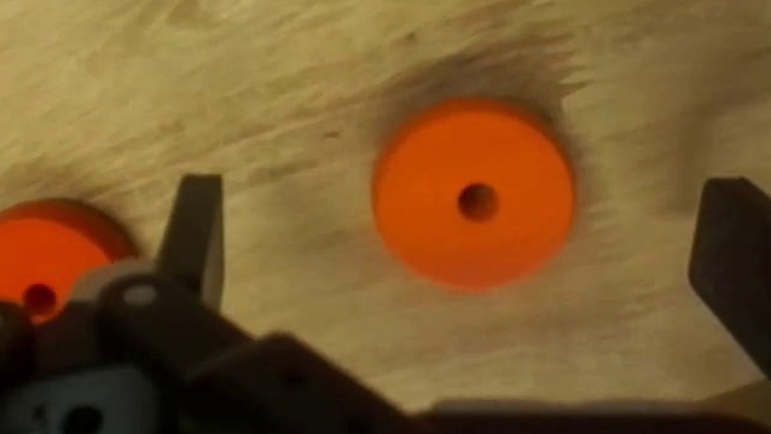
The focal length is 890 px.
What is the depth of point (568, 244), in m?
0.17
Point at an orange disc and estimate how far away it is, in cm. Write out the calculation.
Location: (473, 174)
Edge pixels: (376, 225), (565, 162)
Size in the image = √((565 − 376)² + (225 − 162)²) = 199 px
True size ≈ 3.7 cm
Depth = focal length × true size ÷ size in the image = 890 × 3.7 ÷ 199 = 16.5 cm
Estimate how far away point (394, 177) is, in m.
0.17
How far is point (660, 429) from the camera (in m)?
0.09
